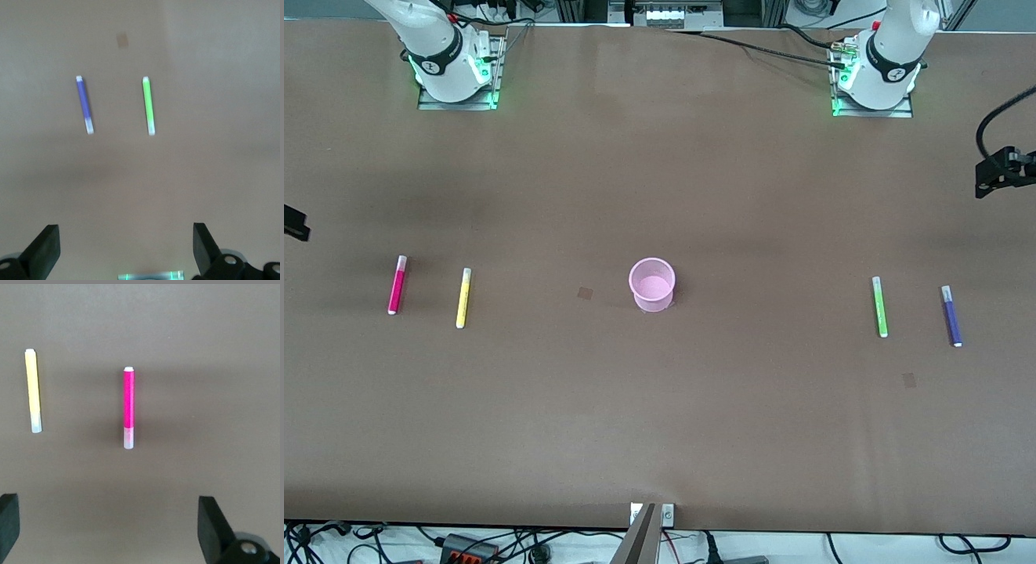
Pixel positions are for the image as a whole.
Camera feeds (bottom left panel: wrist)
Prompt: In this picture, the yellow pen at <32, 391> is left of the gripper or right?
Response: Left

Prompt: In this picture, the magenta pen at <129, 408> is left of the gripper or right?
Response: Right

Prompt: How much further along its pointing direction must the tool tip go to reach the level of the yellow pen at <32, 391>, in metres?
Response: 0.321 metres

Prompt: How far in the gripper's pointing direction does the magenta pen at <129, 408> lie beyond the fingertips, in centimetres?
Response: 31.8 centimetres

